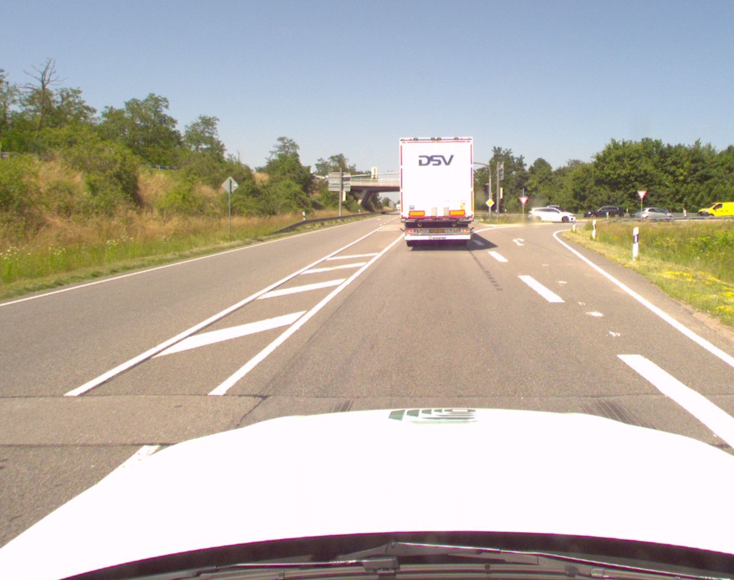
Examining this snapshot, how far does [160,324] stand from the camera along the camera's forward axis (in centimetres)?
777

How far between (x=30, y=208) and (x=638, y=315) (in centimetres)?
2148

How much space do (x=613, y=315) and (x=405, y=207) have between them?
11702 millimetres

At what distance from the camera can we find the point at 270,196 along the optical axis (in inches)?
1888

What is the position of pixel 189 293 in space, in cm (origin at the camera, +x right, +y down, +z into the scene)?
(-319, 1, 1045)

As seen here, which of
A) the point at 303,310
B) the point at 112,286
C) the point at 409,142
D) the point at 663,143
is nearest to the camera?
the point at 303,310

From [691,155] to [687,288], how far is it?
68.5 metres

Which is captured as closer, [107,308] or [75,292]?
[107,308]

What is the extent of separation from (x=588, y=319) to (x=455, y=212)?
1149cm

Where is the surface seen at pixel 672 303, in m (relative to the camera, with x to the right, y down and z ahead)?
(4.80, 0.23, 8.01)

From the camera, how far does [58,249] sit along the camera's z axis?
50.0ft

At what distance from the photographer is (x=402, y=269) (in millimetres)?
13266

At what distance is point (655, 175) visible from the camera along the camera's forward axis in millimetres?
63070

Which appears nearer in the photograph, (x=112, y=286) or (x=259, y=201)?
(x=112, y=286)

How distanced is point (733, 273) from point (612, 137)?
207ft

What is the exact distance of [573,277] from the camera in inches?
443

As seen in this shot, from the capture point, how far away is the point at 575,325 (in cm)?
676

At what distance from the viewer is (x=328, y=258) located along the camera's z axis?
16.4 meters

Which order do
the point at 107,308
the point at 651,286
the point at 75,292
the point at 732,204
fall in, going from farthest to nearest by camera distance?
the point at 732,204, the point at 75,292, the point at 651,286, the point at 107,308

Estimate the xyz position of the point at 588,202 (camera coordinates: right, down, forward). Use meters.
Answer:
(29.96, -11.44, 68.04)

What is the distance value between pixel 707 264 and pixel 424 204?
904cm

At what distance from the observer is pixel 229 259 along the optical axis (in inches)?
673

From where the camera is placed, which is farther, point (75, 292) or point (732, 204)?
point (732, 204)
